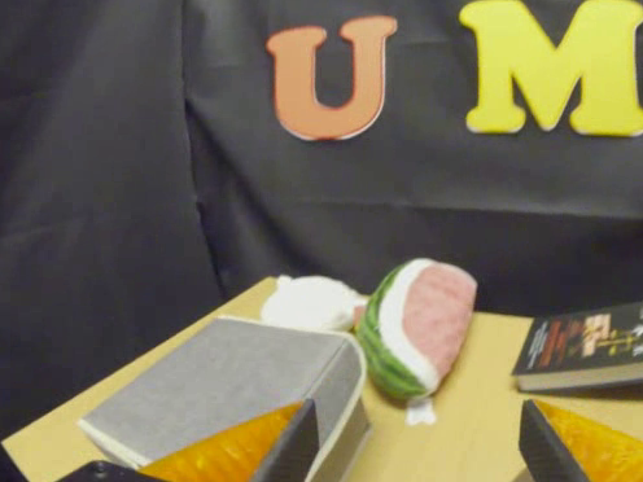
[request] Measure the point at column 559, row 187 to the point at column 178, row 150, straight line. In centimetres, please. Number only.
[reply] 96.5
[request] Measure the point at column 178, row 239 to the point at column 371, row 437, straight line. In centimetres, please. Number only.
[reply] 85.5
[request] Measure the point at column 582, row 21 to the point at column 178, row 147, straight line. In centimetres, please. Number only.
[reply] 104.3
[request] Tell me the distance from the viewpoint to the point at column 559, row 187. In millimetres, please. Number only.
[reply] 688
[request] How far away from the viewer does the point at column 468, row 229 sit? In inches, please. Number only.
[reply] 32.3
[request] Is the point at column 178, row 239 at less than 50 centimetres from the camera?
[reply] Nope.
